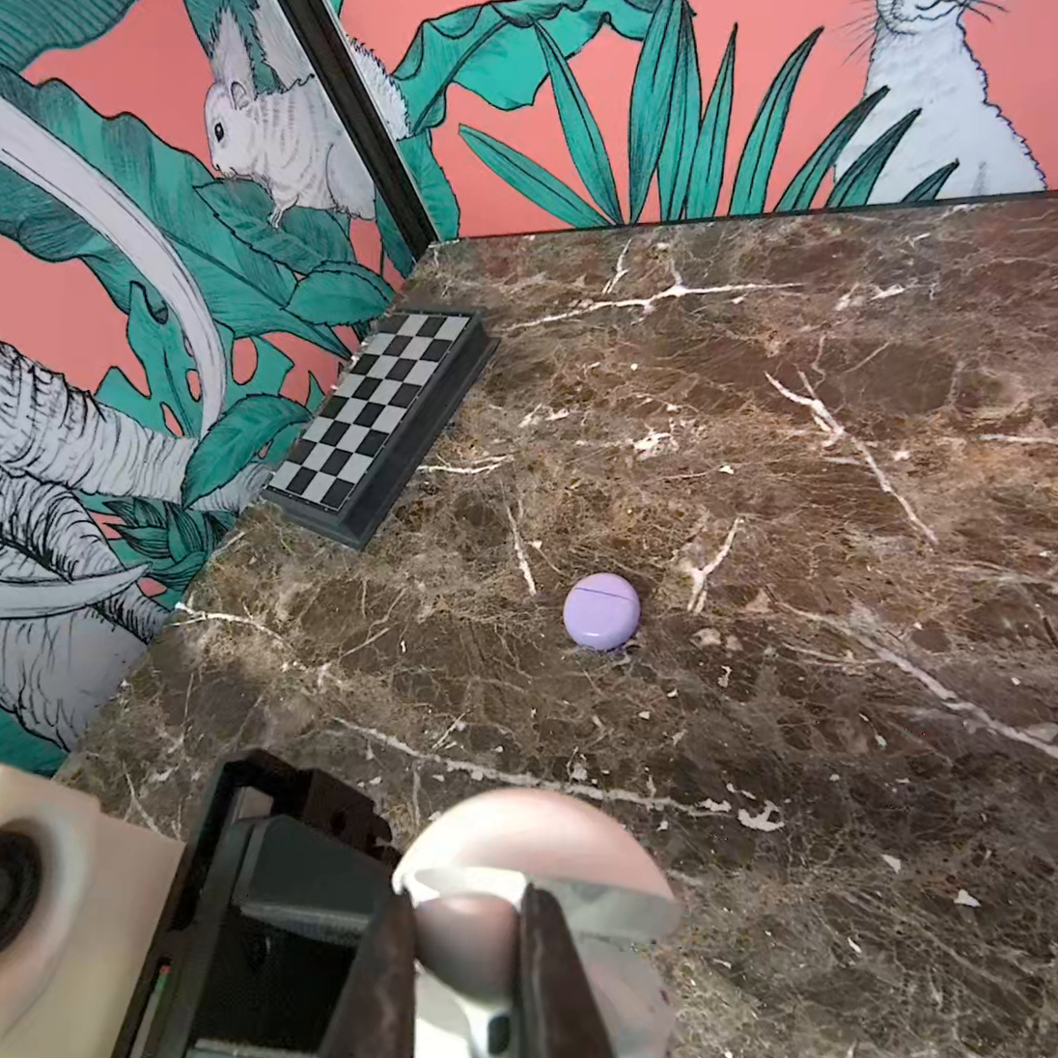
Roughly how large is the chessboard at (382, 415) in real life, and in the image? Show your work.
True size: about 24.8 cm
Opposite edges: (308, 527), (452, 311)
Size in pixels = sqrt((452 - 308)^2 + (527 - 311)^2) = 260 px
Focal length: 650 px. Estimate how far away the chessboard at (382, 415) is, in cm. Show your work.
Distance = focal length * true size / size in pixels = 650 * 24.8 / 260 = 62.0 cm
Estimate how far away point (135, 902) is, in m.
0.152
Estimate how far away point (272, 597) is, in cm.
60.0
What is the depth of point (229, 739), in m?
0.531
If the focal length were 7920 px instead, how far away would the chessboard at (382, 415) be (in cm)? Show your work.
Distance = focal length * true size / size in pixels = 7920 * 24.8 / 260 = 755.4 cm
